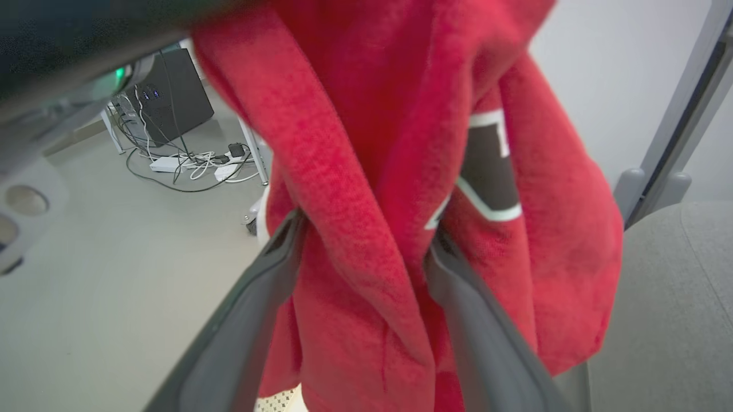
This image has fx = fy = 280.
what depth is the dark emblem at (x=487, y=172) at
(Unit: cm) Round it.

The dark emblem at (x=487, y=172) sits about 8 cm away.

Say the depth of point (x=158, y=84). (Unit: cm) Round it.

Approximately 154 cm.

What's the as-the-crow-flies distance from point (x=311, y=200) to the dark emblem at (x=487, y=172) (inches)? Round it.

Around 2 in.

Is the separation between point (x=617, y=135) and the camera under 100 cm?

Yes

